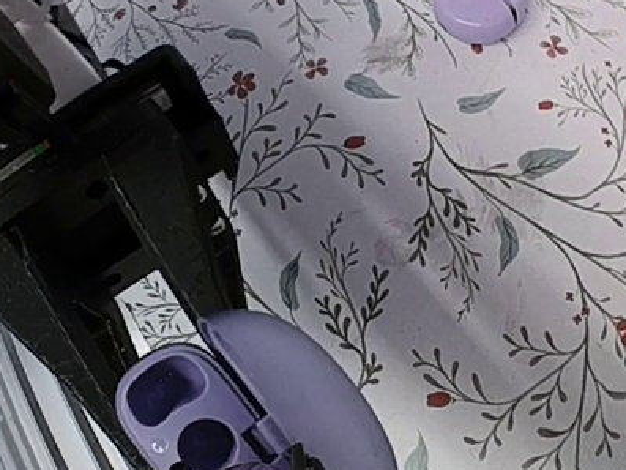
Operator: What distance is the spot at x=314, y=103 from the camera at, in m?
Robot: Roughly 0.29 m.
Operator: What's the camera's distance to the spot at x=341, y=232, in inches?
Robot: Roughly 10 in.
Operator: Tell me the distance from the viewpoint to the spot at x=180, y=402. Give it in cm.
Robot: Roughly 11 cm.
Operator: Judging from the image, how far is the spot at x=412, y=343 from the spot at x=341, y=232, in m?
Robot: Roughly 0.06 m.
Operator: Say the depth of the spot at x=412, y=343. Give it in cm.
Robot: Roughly 24 cm.
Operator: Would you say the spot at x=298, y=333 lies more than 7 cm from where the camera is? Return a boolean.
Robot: True
